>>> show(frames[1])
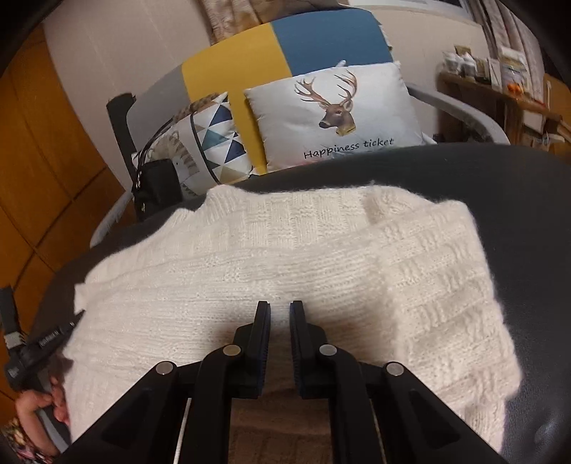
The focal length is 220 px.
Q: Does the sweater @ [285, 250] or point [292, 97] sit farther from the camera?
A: Point [292, 97]
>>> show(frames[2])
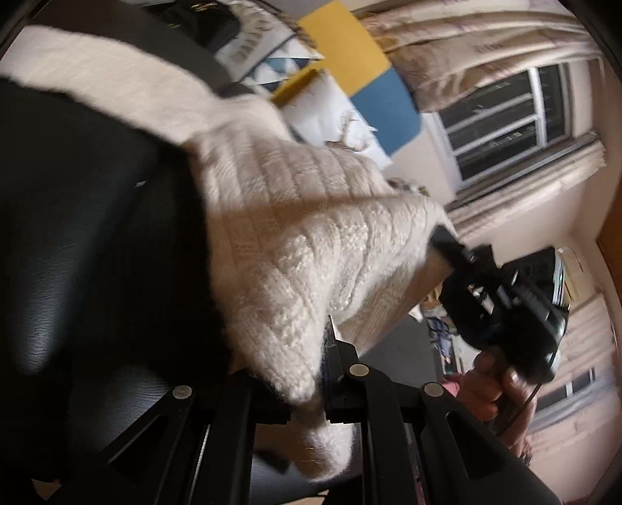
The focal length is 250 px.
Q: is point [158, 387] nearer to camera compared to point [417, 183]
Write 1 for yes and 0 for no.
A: 1
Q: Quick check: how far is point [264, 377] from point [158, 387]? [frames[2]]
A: 86 mm
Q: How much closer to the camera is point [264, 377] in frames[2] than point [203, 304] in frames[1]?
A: 76 mm
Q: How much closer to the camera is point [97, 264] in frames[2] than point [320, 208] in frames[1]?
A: 76 mm
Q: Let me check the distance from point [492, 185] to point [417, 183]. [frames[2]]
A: 674 mm
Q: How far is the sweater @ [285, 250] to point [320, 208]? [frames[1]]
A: 48 mm
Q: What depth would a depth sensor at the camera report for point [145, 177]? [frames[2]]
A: 150 mm
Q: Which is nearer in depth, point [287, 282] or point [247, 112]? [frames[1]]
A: Point [287, 282]
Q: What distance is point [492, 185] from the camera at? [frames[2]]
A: 1446 mm
